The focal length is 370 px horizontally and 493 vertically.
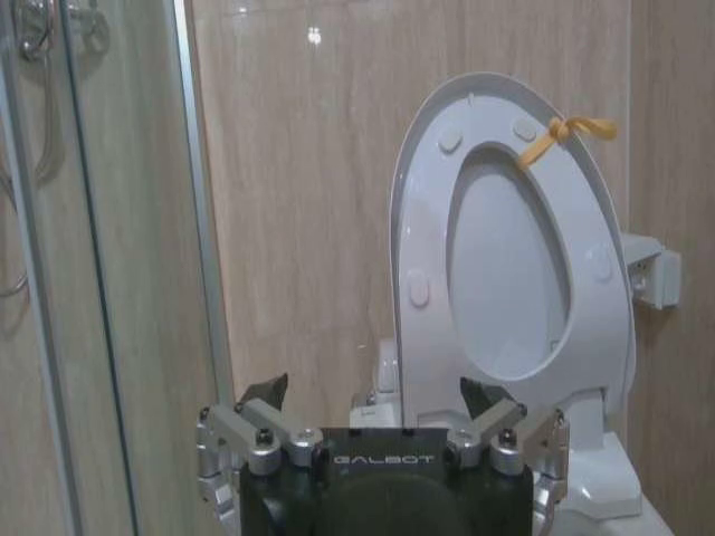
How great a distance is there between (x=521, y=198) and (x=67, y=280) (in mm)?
1014

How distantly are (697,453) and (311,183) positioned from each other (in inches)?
39.02

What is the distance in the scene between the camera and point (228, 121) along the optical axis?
87.6cm

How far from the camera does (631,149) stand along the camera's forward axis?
2.948ft

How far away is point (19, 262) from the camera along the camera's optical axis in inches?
34.56

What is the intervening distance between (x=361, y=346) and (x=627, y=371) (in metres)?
0.55

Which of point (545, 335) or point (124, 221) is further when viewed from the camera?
point (124, 221)

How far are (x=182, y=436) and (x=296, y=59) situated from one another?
71.5 cm

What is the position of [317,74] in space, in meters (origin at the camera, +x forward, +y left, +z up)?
(0.870, 0.104, 0.362)

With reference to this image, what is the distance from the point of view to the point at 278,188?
89.2cm

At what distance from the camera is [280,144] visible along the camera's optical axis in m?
0.88

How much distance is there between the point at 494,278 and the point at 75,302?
93.2 cm

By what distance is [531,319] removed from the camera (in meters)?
0.64

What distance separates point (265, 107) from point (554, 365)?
0.74 m

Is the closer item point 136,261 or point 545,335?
point 545,335

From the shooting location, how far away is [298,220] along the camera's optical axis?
90.0 centimetres

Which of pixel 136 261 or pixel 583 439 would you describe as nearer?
pixel 583 439

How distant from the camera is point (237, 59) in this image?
864 millimetres

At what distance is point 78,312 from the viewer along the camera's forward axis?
829mm

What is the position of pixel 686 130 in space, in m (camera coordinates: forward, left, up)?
(0.761, -0.690, 0.230)

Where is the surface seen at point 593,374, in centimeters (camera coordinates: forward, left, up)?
(58.5, -37.9, -12.2)
